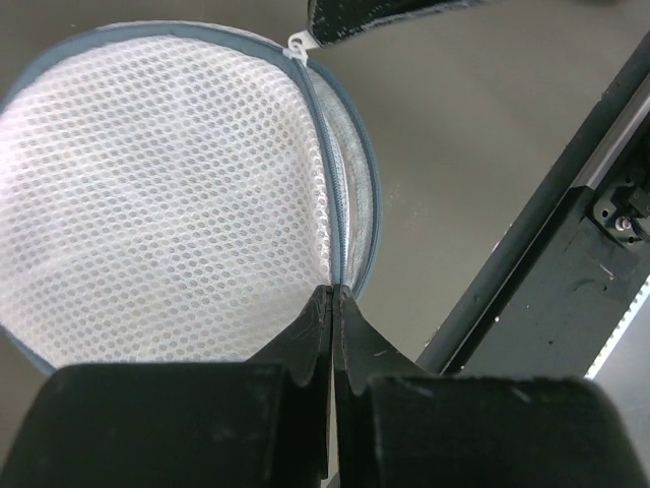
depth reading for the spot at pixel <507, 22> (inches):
13
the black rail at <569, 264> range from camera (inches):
14
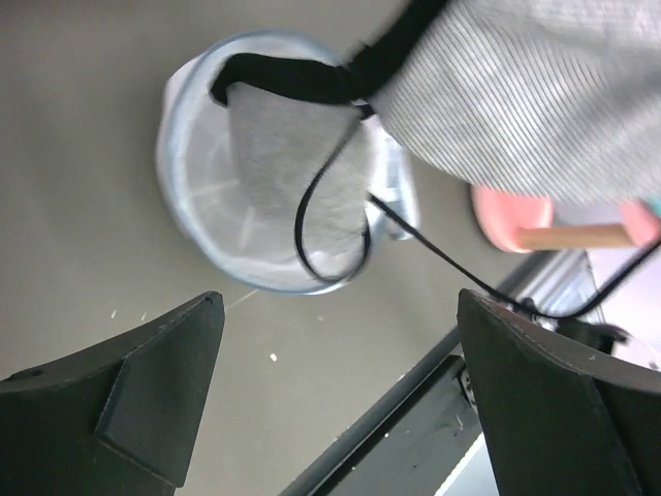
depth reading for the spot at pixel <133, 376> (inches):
3
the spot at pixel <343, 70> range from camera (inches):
7
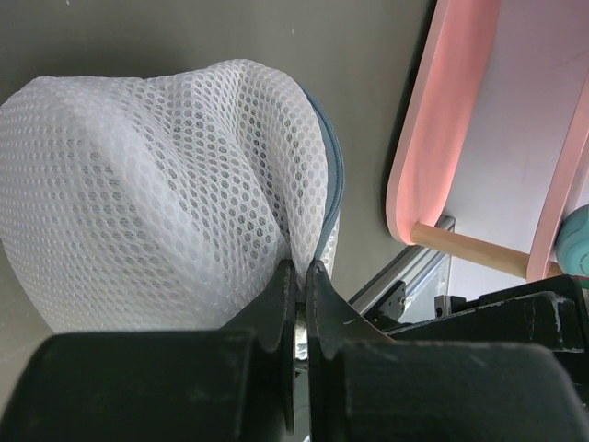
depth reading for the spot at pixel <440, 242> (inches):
19
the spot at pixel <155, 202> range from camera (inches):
5
